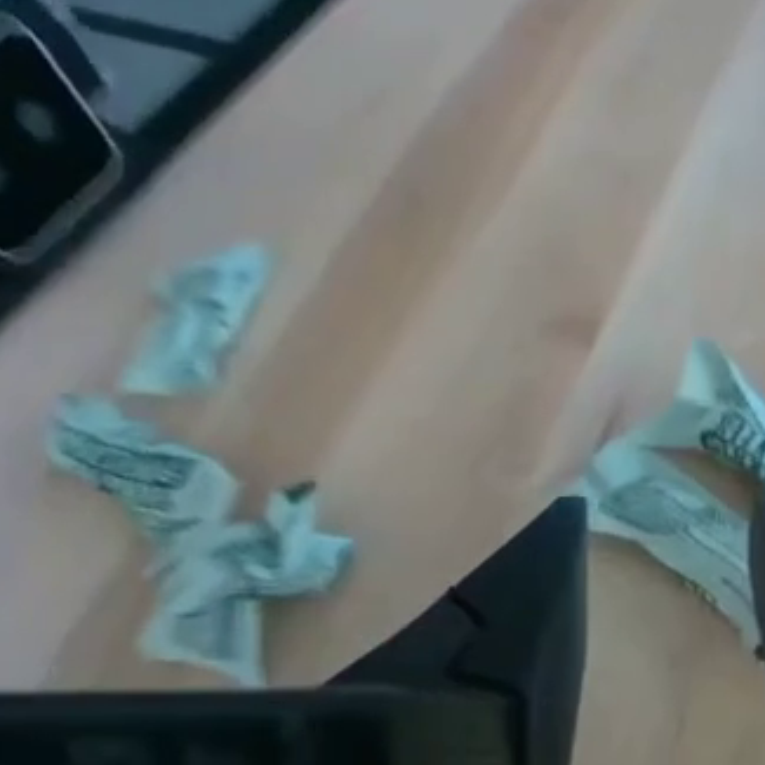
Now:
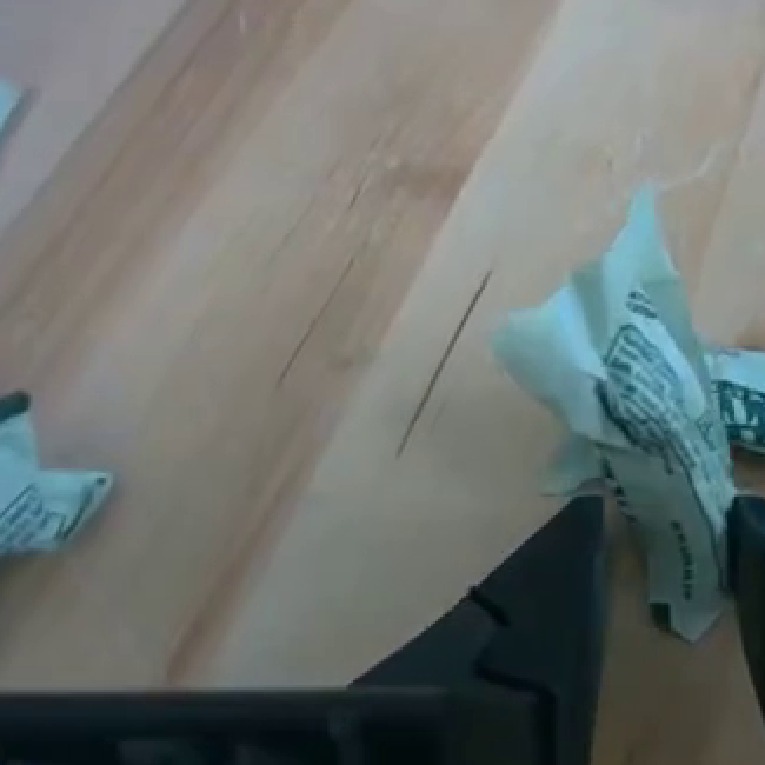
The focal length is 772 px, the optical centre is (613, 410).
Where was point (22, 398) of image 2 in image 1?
[311, 483]
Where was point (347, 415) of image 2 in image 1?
[522, 503]
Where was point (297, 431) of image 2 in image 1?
[487, 514]
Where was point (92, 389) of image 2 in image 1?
[339, 477]
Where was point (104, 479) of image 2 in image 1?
[350, 543]
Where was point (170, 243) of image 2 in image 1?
[387, 370]
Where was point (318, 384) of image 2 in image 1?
[501, 480]
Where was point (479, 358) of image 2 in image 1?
[616, 465]
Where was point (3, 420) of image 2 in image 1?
[302, 499]
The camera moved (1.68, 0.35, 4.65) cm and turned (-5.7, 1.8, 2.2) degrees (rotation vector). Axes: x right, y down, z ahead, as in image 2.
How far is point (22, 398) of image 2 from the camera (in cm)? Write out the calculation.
In image 1: (311, 483)
Lens distortion: too large to triangulate
Depth ≈ 10.4 cm
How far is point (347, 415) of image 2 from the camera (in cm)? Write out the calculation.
In image 1: (522, 503)
Lens distortion: small
With the camera's turn undone = (522, 503) rotated by (5.7, -1.8, -2.2) degrees = (500, 430)
Shift in x = 500 - 347 = 153 px
Pixels from centre = 500 - 613 = -113 px
Depth = (focal length × move right - pixels from centre × move ahead) / shift = (772 × 1.68 - (-113) × 4.65) / 153 = (1296.96 - (-525.45)) / 153 = 1822.41 / 153 = 11.9 cm
